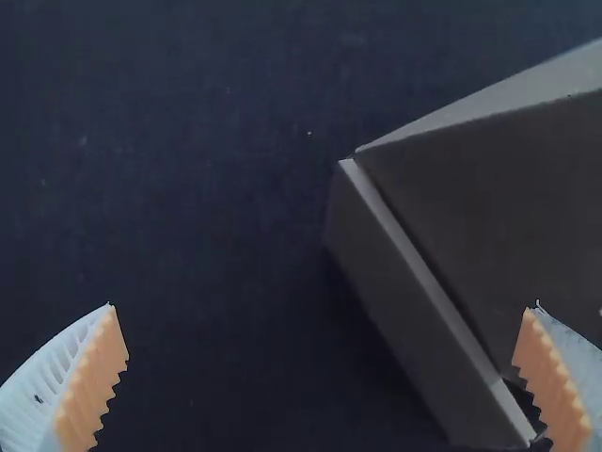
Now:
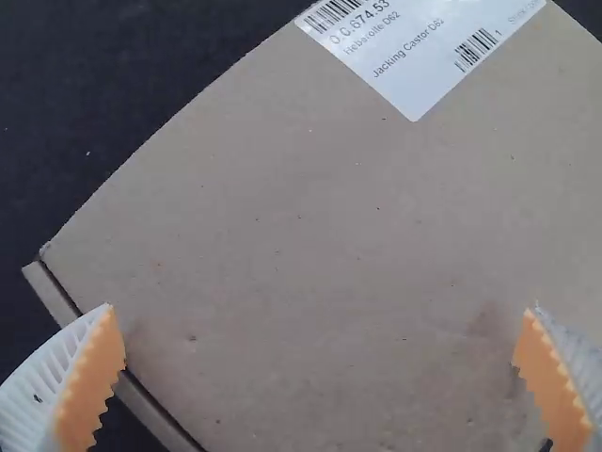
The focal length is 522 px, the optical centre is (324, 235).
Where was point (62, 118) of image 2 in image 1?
[286, 99]
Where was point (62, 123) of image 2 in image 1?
[286, 103]
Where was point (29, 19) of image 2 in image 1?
[252, 12]
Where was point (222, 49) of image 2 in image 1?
[421, 92]
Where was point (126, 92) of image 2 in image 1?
[345, 99]
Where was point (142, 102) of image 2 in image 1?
[358, 110]
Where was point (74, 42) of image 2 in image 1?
[299, 46]
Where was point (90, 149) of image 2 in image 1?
[311, 129]
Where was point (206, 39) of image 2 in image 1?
[410, 81]
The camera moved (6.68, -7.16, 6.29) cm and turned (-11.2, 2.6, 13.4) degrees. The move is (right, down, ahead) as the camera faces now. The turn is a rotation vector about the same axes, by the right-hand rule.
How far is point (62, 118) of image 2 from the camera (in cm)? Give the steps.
Match in image 1: (286, 99)
Lens distortion: too large to triangulate
Depth by eye ~ 21.7 cm
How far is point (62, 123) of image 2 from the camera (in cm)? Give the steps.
Match in image 1: (286, 103)
Lens distortion: too large to triangulate
Depth by eye ~ 21.6 cm
